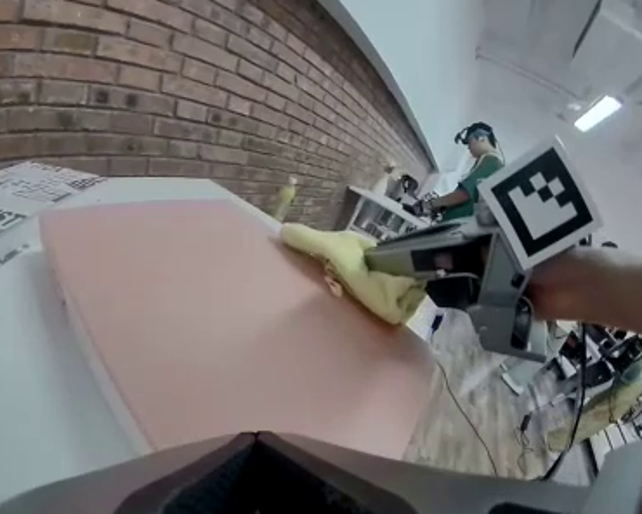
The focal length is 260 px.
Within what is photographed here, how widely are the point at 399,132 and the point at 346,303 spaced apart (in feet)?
8.12

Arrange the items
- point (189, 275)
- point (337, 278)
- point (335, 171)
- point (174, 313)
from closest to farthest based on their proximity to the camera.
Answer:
point (174, 313), point (189, 275), point (337, 278), point (335, 171)

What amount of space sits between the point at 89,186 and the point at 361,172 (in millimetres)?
1994

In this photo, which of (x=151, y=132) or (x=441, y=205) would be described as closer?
(x=151, y=132)

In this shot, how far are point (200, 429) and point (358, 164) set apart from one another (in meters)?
2.02

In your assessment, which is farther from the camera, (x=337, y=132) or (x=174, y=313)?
(x=337, y=132)

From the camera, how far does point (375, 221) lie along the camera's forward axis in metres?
2.23

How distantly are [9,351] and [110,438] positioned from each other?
0.11m

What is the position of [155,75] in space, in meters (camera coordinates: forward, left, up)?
(0.546, 0.391, 0.498)

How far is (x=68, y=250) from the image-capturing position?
13.2 cm

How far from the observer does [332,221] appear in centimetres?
209.4

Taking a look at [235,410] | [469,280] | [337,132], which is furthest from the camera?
[337,132]

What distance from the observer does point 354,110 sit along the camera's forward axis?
4.925ft

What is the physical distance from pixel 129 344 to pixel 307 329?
0.400 ft

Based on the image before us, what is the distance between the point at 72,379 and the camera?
111mm

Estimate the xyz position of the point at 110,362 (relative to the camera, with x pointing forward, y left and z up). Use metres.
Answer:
(0.099, 0.108, -0.052)

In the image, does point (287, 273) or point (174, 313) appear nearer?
point (174, 313)

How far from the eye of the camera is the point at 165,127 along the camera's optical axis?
64.7cm

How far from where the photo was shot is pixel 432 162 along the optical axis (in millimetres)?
3874

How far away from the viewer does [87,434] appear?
0.297 ft

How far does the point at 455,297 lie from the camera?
23.9 centimetres

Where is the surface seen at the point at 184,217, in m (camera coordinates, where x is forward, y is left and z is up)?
(0.242, 0.134, 0.044)

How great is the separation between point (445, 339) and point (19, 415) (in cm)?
285.2
